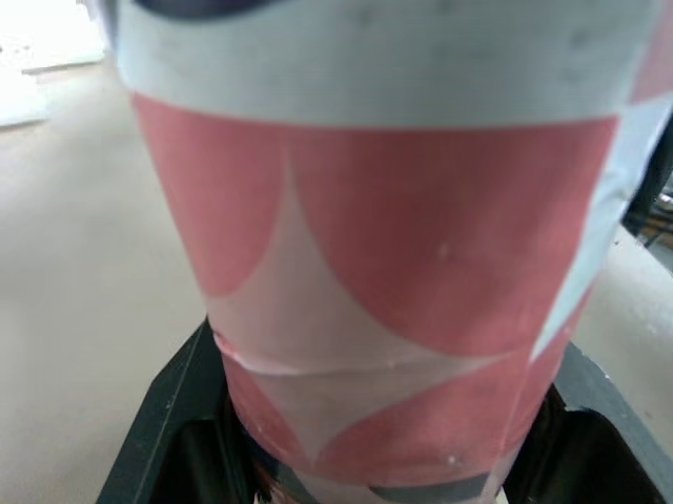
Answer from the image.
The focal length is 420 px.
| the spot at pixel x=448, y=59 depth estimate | 39 mm. |
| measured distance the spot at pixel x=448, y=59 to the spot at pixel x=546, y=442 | 57 mm. |
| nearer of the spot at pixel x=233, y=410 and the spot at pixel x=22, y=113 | The spot at pixel x=233, y=410. |
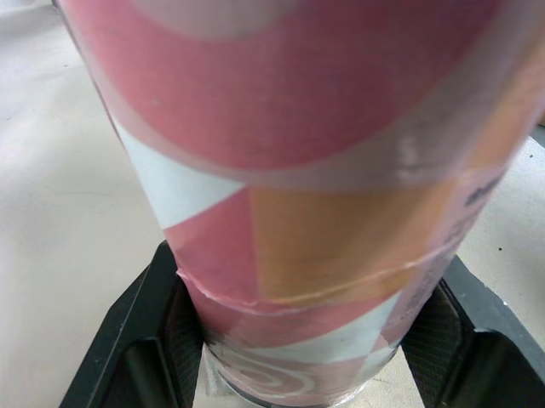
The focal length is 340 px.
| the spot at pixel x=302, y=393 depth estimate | 71 mm. |
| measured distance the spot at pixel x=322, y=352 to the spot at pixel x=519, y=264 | 99 mm. |
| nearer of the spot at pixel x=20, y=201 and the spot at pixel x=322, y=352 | The spot at pixel x=322, y=352. |
